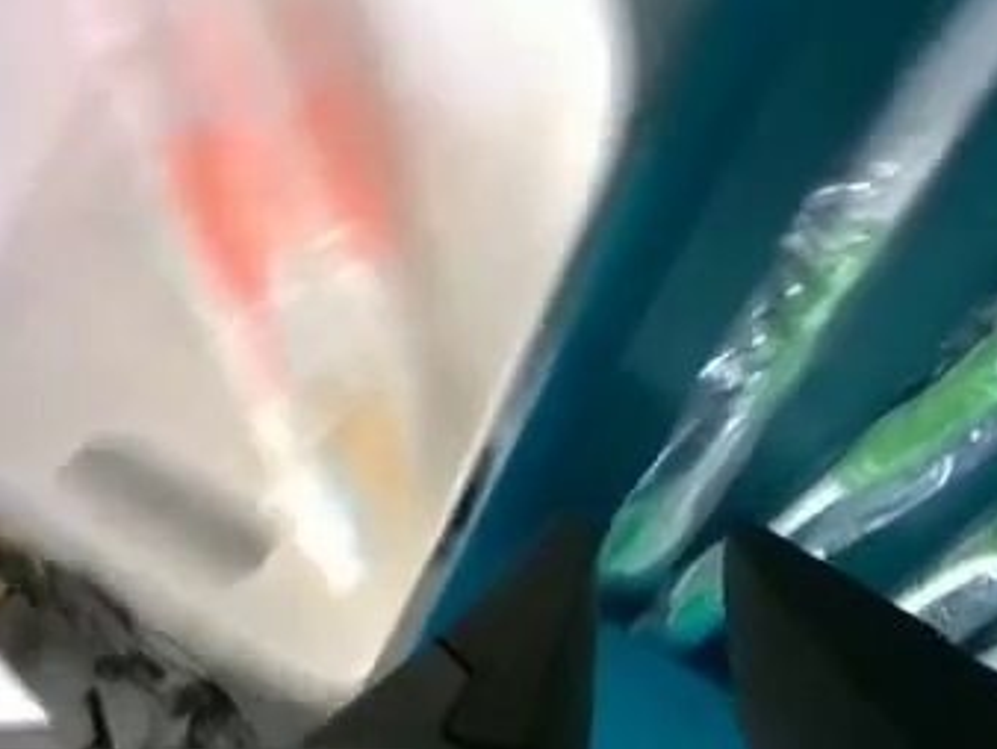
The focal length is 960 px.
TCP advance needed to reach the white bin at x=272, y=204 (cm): 10.4
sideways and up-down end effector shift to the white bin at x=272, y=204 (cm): 7.3 to the left; 2.4 up
